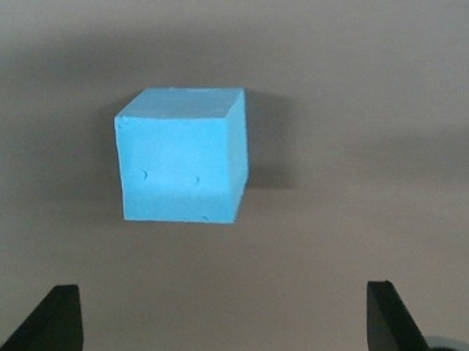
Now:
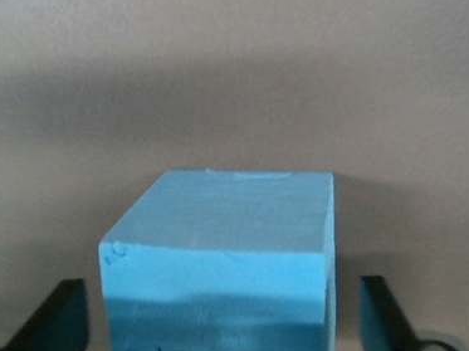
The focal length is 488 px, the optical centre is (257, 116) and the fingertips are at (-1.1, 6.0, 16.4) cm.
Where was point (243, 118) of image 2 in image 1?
[191, 59]
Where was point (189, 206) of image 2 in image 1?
[160, 103]
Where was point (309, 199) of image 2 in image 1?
[227, 99]
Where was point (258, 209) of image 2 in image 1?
[197, 103]
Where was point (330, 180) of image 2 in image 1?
[240, 91]
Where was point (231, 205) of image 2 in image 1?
[183, 102]
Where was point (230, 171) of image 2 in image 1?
[184, 88]
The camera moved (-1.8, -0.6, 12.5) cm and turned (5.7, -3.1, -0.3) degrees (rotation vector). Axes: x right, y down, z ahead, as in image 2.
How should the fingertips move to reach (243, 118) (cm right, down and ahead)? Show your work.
Match in image 1: (191, 59)
Lens distortion: small, but the parallax is too slight for a reliable depth
Depth by eye: about 17.0 cm
Right of the camera = (x - centre x) * depth / focal length = (243 - 257) * 17.0 / 488 = -0.5 cm
Down from the camera = (y - centre y) * depth / focal length = (118 - 116) * 17.0 / 488 = 0.1 cm
From the fingertips = (right, down, depth) - fingertips = (-0.5, 0.1, 17.0) - (-1.1, 6.0, 16.4) = (0.6, -5.9, 0.6) cm
Between the fingers? no
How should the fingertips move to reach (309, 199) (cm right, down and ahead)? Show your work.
Match in image 1: (227, 99)
Lens distortion: small
With the camera's turn undone = (227, 99) rotated by (-5.7, 3.1, 0.3) degrees = (253, 148)
Disparity in x = 253 - 309 = -56 px
Pixels from centre = 253 - 257 = -4 px
Depth = (focal length * move right - pixels from centre * move ahead) / disparity = (488 * (-1.8) - (-4) * 12.5) / (-56) = (-878.4 - (-50)) / (-56) = -828.4 / (-56) = 14.8 cm
Right of the camera = (x - centre x) * depth / focal length = (309 - 257) * 14.8 / 488 = 1.6 cm
Down from the camera = (y - centre y) * depth / focal length = (199 - 116) * 14.8 / 488 = 2.5 cm
From the fingertips = (right, down, depth) - fingertips = (1.6, 2.5, 14.8) - (-1.1, 6.0, 16.4) = (2.7, -3.5, -1.6) cm
Between the fingers? no
